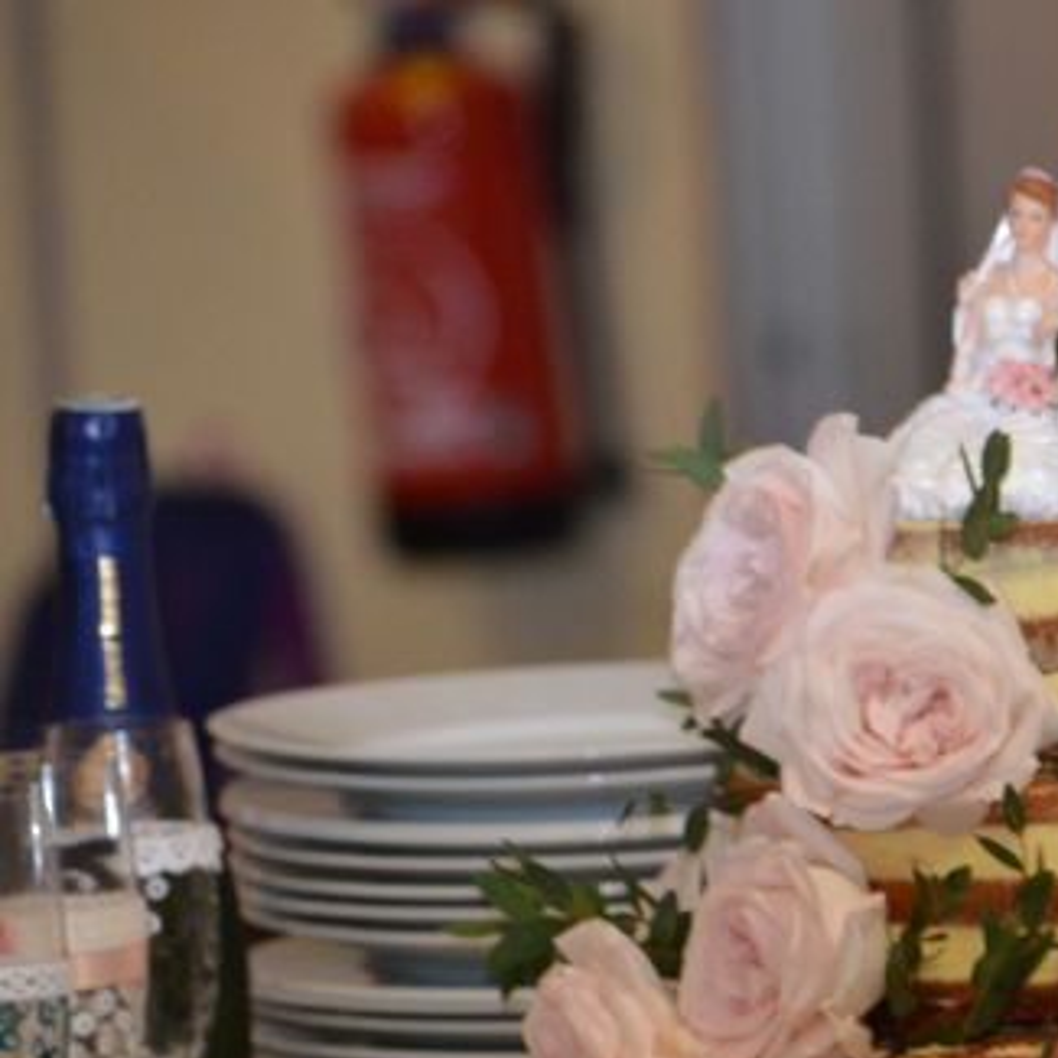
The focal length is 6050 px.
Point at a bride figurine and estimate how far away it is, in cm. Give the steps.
Position in the image: (1007, 382)
Edges: (1004, 506), (1033, 170)
Apparent span = sqrt((1033 - 1004)^2 + (506 - 170)^2) = 337 px
Actual span ≈ 10.6 cm
Depth = focal length * actual span / apparent span = 6050 * 10.6 / 337 = 190.3 cm
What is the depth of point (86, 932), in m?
1.926
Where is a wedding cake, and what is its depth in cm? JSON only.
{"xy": [942, 890], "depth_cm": 184.5}
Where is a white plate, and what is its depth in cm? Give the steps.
Position in the image: (480, 782)
Edges: (219, 756), (708, 776)
Apparent span = sqrt((708 - 219)^2 + (776 - 756)^2) = 489 px
Actual span ≈ 17.2 cm
Depth = focal length * actual span / apparent span = 6050 * 17.2 / 489 = 212.8 cm
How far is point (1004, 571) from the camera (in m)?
1.862
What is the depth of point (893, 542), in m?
1.868
